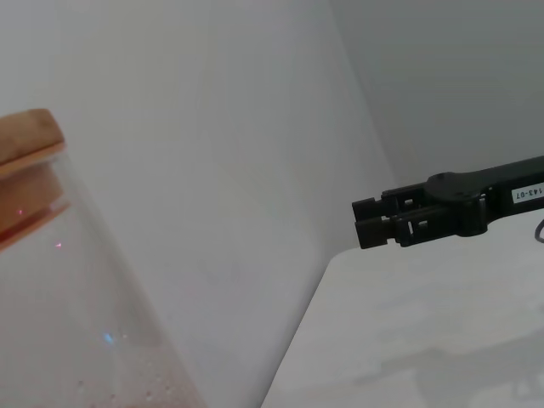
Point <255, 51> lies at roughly 70 cm from the camera.
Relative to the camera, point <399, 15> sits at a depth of 92 cm.
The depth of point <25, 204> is 15 cm.
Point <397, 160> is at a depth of 105 cm.
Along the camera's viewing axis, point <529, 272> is 54 cm out.
